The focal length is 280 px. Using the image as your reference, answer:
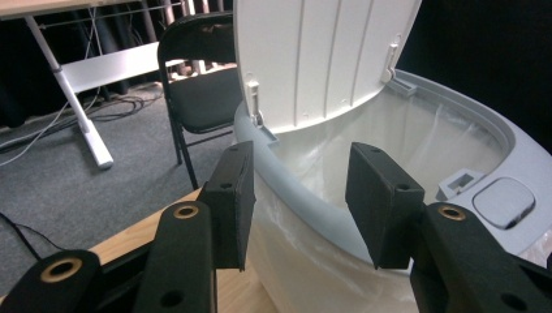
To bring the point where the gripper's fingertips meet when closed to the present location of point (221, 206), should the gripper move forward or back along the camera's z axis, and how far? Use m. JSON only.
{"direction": "back", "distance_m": 0.037}

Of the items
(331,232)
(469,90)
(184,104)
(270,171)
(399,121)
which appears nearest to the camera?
(331,232)

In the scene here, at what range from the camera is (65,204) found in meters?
1.230

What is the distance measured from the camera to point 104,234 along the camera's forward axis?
1.119 m

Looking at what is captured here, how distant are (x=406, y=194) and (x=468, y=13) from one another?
127.0 centimetres

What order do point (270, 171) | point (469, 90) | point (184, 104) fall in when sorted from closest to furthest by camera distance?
1. point (270, 171)
2. point (184, 104)
3. point (469, 90)

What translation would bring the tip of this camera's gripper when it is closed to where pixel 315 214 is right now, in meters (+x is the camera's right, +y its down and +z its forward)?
(0.011, 0.022, 0.033)

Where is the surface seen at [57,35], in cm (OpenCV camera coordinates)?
(-112.3, -62.4, 144.4)

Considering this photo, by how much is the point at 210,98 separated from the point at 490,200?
3.223ft

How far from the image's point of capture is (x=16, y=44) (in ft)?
4.673

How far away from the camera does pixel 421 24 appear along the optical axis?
1149mm

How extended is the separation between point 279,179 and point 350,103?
141mm

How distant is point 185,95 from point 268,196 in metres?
0.965

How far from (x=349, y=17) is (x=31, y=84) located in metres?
1.966

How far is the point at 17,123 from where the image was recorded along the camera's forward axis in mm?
1604

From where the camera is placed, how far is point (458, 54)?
109.0 centimetres

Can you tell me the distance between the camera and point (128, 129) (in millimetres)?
1632

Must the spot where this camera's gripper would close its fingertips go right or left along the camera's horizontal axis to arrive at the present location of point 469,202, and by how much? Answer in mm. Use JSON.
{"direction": "right", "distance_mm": 92}

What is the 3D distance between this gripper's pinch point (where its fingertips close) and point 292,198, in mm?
45

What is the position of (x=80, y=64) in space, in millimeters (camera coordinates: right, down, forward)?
(-993, -469, 1420)

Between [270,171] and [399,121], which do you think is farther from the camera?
[399,121]

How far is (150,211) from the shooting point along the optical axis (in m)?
1.199

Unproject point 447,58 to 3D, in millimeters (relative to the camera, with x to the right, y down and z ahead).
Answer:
(687, -398, 1127)

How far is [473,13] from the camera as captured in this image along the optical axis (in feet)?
3.305

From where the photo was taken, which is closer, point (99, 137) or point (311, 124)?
point (311, 124)

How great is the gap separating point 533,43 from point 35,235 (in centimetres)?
192.9

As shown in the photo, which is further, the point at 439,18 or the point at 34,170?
the point at 34,170
